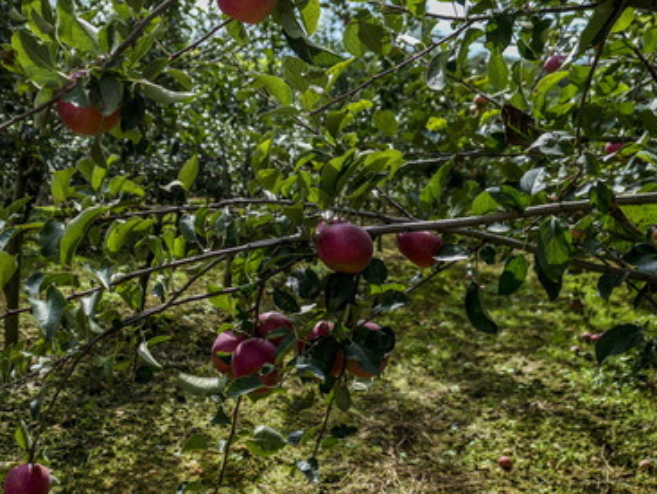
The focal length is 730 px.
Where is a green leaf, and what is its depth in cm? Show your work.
Position in the image: (553, 254)
Edge pixels: (551, 299), (555, 218)
Apparent size = sqrt((555 - 551)**2 + (299 - 218)**2) = 81 px
Actual size ~ 8.3 cm
Depth = focal length * actual size / apparent size = 730 * 8.3 / 81 = 74.8 cm
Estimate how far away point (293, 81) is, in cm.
87.1
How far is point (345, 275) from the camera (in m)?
0.809
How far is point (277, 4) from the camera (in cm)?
67.8
